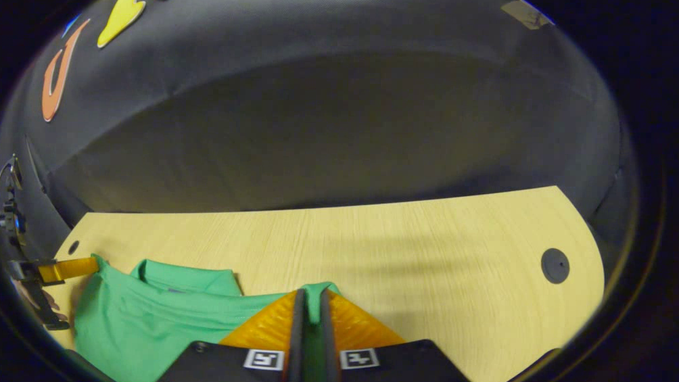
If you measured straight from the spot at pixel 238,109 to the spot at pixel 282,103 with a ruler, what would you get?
4.2 centimetres.

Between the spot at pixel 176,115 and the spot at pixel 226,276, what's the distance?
18.9 centimetres.

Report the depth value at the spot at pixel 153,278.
14.8 centimetres.

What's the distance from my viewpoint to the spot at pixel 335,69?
14.9 centimetres.

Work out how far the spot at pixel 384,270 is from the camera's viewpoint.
17.1 centimetres.

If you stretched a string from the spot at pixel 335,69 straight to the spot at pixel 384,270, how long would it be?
19.1 centimetres.

